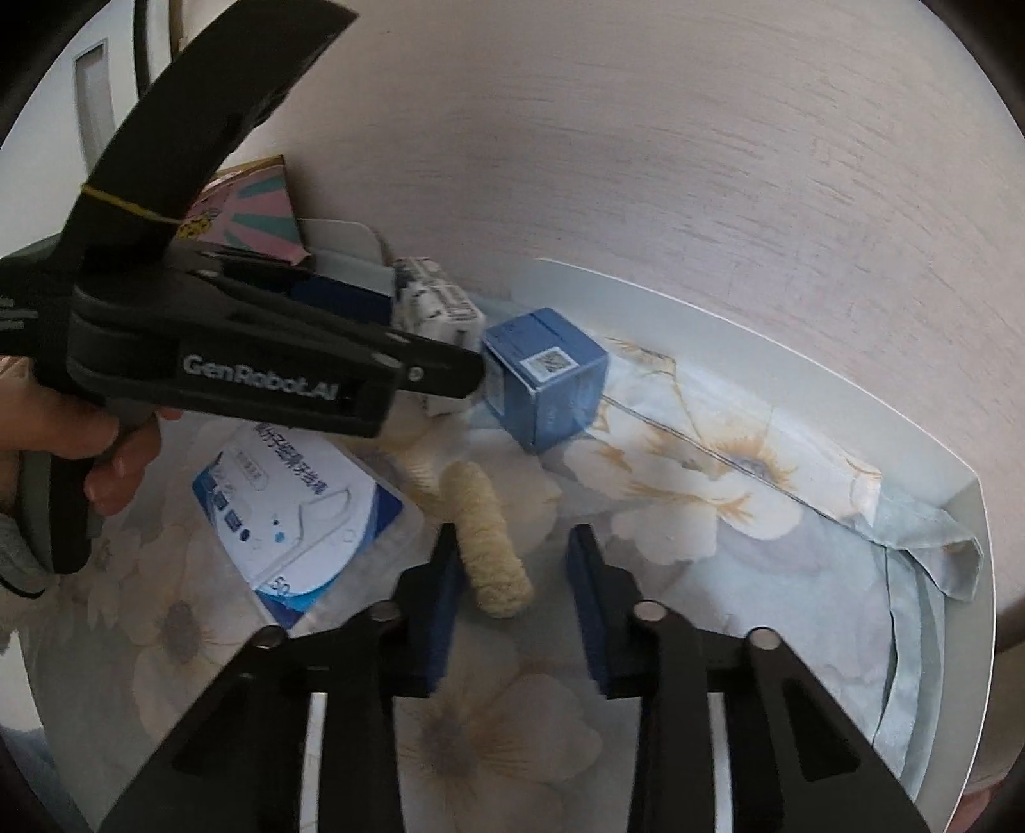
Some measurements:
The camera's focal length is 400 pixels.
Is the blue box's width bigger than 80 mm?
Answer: No.
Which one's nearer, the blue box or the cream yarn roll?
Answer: cream yarn roll
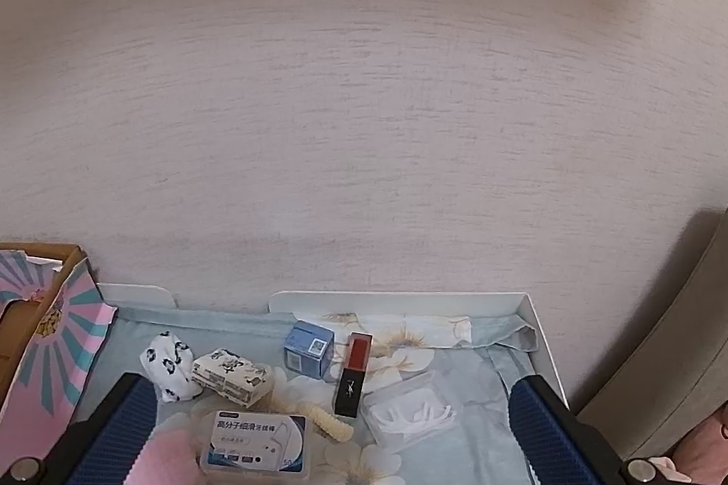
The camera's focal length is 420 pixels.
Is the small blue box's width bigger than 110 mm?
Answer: No.
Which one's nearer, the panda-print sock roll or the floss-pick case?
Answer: floss-pick case
